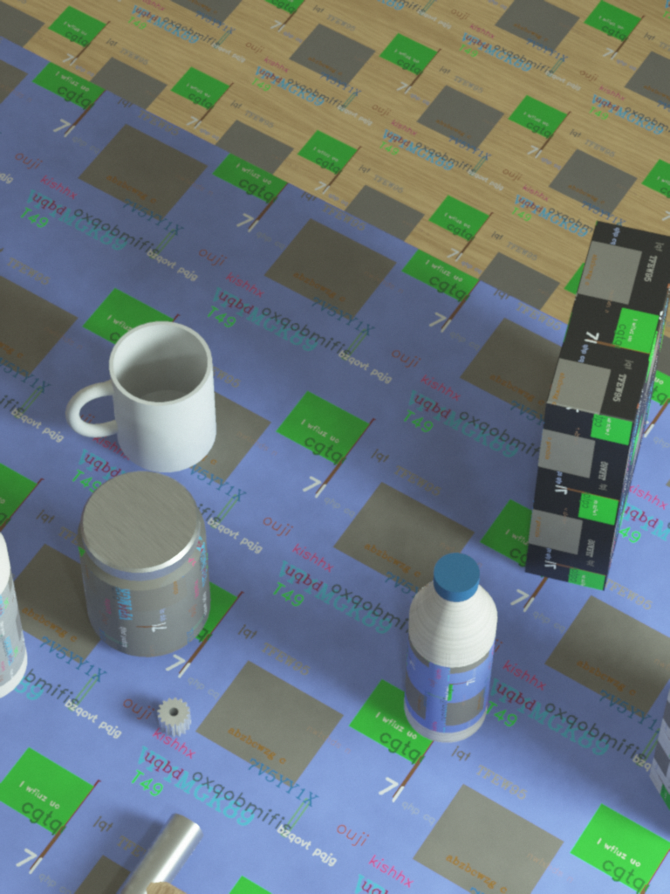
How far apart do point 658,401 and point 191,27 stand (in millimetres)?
1388

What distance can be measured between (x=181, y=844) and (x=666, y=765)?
1.096ft

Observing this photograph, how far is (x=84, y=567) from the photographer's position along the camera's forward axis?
6.071 ft

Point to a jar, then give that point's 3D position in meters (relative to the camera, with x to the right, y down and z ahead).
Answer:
[144, 564], at (-0.130, 0.080, 1.817)

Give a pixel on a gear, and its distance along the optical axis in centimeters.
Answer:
(174,717), 187.0 centimeters

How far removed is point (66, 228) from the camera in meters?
2.126

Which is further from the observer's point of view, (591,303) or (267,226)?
(267,226)

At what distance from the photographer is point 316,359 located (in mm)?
2058

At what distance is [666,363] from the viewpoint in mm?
3001

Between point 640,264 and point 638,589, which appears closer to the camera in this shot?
point 640,264

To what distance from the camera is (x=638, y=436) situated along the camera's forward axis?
1.901 meters

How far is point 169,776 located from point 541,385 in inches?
16.89

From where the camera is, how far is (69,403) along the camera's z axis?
76.98 inches

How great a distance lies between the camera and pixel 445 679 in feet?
5.910

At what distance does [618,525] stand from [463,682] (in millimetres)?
187

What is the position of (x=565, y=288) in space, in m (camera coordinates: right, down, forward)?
(0.264, -0.181, 3.057)

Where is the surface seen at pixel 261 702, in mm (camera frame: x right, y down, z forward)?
(-52, 181, 1896)

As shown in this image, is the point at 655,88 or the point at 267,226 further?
the point at 655,88

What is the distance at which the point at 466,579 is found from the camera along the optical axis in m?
1.736
